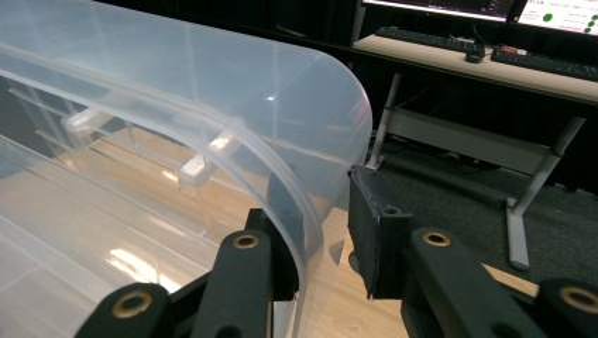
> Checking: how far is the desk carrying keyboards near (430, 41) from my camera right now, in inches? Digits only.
50.3
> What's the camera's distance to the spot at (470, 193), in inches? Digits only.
68.0
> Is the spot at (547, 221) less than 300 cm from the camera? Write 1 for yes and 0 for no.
1
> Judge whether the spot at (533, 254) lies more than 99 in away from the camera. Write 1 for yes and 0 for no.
0
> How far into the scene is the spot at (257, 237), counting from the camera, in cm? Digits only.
7.1
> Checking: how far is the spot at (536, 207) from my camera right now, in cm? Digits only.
165.4
